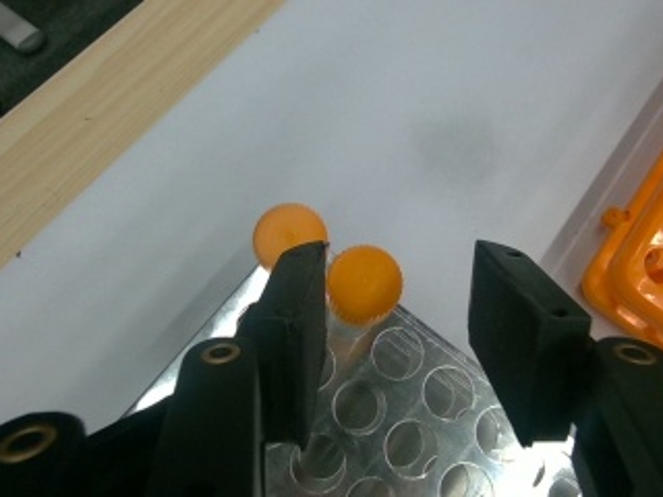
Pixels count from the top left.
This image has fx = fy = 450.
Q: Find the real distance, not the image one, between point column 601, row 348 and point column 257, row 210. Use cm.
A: roughly 21.9 centimeters
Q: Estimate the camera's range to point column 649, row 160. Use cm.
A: It's about 27.3 centimeters away.
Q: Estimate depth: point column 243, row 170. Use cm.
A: Around 27.3 centimeters.
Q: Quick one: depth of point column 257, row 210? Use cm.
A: Looks like 26.5 centimeters.
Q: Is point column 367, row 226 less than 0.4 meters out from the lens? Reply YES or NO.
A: YES
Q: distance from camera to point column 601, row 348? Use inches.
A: 2.6 inches from the camera.
